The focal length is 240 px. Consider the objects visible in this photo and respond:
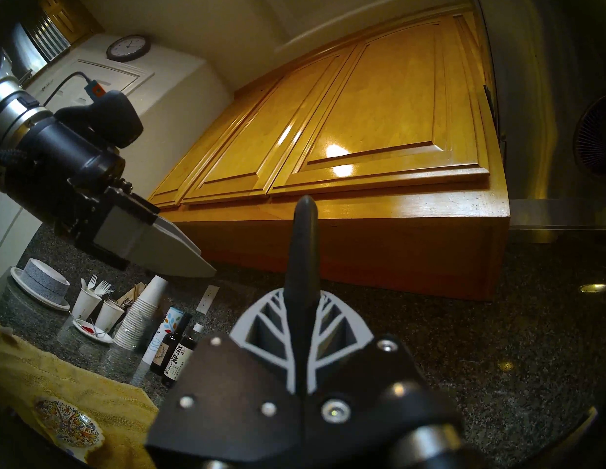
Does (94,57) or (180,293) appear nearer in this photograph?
(180,293)

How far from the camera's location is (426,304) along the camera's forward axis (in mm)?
507

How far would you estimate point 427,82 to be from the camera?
1.563ft

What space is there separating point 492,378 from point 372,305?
289mm

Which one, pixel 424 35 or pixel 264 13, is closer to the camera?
pixel 424 35

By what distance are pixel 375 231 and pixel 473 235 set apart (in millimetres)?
144

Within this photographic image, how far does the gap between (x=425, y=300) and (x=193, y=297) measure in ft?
2.719

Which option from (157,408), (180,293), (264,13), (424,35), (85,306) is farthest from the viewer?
(264,13)

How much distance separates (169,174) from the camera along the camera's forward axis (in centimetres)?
112.2

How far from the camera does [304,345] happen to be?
9.7 cm

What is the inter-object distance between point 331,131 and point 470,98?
11.62 inches

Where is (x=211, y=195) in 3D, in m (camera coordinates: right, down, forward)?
(-0.266, -0.114, 0.678)

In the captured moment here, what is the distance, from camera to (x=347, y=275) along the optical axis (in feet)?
1.961

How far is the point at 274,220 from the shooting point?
492 millimetres

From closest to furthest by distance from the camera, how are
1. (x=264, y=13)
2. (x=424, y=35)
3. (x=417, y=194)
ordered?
1. (x=417, y=194)
2. (x=424, y=35)
3. (x=264, y=13)

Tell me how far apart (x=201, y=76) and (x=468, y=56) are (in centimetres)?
141.1

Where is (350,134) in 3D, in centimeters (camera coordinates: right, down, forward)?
(10.3, -21.5, 49.8)

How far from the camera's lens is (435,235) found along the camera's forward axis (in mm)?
342

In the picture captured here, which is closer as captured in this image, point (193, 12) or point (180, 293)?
point (180, 293)

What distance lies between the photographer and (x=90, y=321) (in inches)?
29.03

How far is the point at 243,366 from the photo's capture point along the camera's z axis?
68 millimetres

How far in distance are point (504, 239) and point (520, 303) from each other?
0.235 metres

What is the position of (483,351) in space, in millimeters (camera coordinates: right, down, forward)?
(343, 223, 397)
